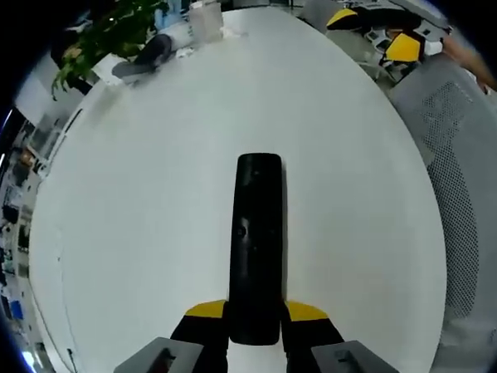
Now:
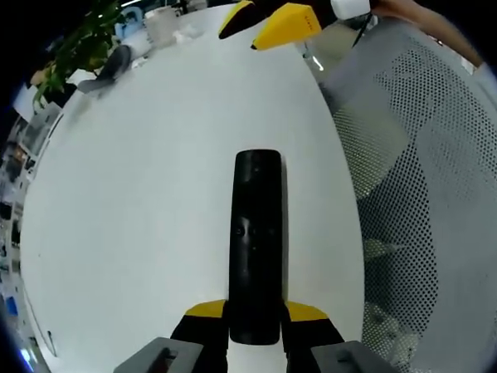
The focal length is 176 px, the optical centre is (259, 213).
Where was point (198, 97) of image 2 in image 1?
[296, 89]
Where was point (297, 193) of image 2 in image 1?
[405, 182]
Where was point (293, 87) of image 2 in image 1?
[372, 95]
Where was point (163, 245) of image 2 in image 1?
[312, 229]
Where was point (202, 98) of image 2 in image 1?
[300, 90]
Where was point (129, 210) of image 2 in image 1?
hidden
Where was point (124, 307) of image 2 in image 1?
hidden
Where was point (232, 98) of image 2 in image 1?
[331, 96]
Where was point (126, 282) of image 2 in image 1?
hidden
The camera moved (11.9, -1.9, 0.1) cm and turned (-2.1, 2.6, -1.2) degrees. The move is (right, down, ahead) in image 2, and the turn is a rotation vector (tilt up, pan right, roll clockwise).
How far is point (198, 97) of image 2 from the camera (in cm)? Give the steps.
In image 1: (296, 89)
Lens distortion: too large to triangulate
Depth by eye ≈ 17.7 cm
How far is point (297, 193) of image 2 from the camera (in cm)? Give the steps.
In image 1: (405, 182)
Lens distortion: too large to triangulate
Depth by eye ≈ 14.2 cm
